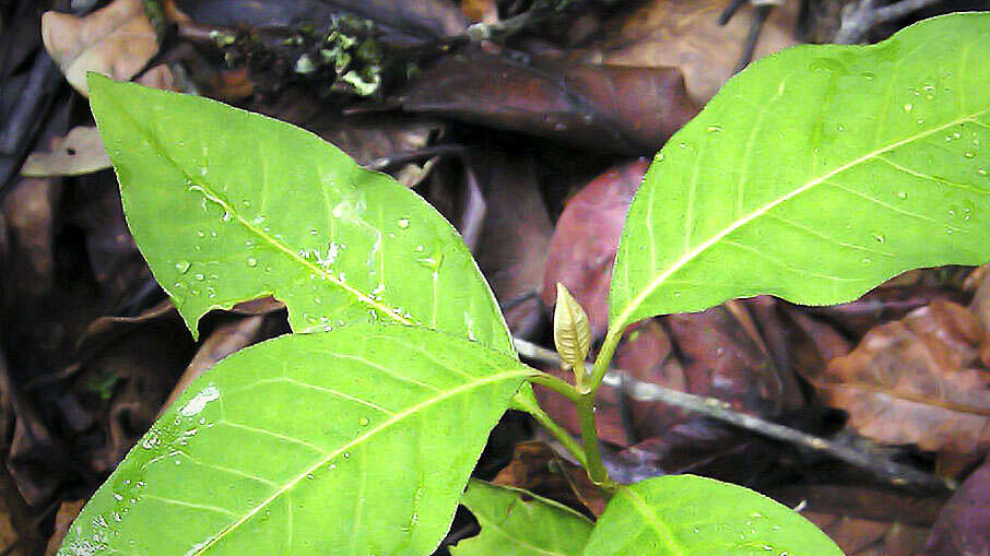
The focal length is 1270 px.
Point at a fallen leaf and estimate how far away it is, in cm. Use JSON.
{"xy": [555, 99], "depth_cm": 28.4}
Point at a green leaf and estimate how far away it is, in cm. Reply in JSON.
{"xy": [874, 162], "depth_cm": 20.3}
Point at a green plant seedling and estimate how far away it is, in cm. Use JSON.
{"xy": [440, 379], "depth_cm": 18.9}
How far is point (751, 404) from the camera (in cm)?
26.4
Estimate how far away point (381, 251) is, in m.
0.21
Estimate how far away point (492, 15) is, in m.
0.30
